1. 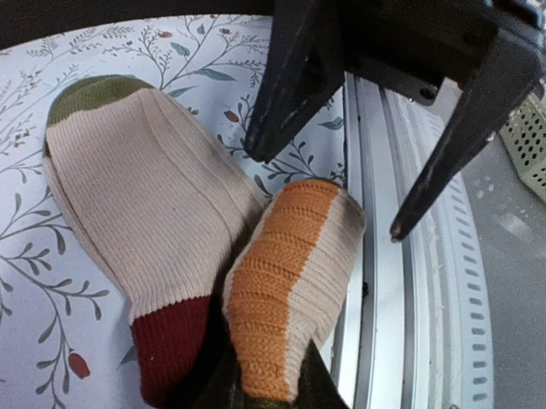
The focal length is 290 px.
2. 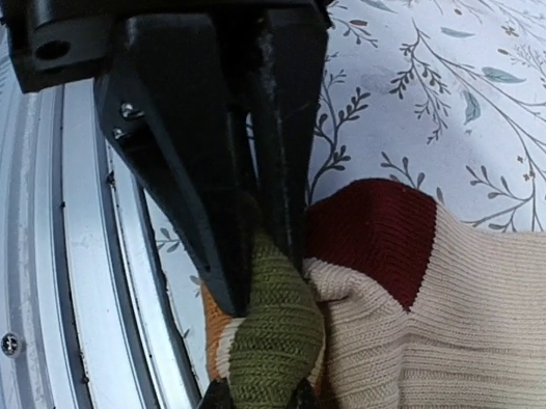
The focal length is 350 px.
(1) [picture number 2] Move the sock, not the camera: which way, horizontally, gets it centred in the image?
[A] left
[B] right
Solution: [A] left
